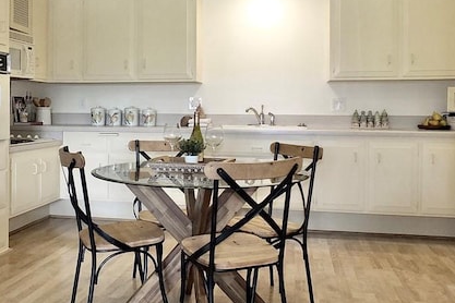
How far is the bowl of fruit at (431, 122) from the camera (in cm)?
439.1
